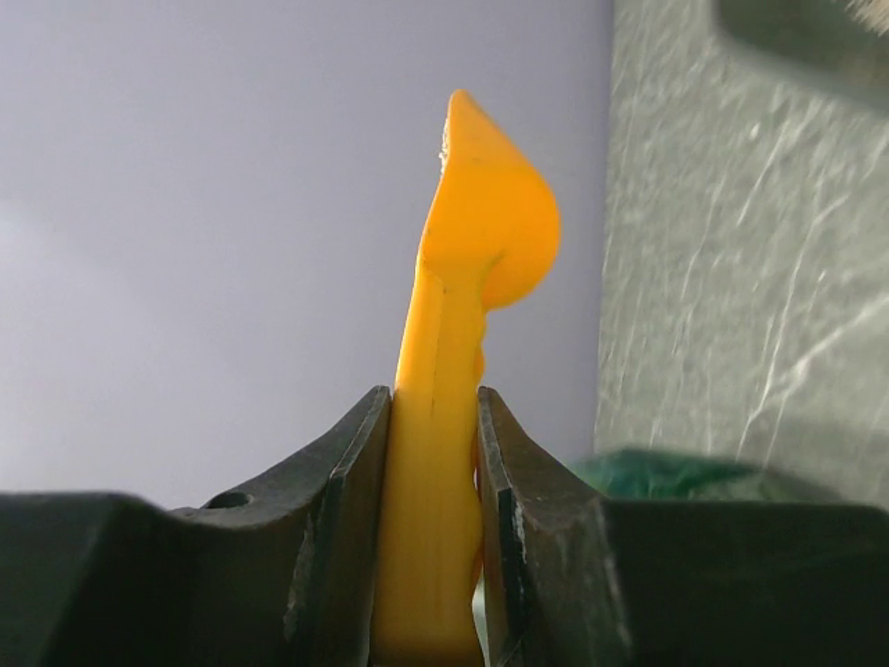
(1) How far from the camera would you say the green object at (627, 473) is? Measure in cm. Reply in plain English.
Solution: The z-distance from the camera to the green object at (627, 473) is 33.8 cm.
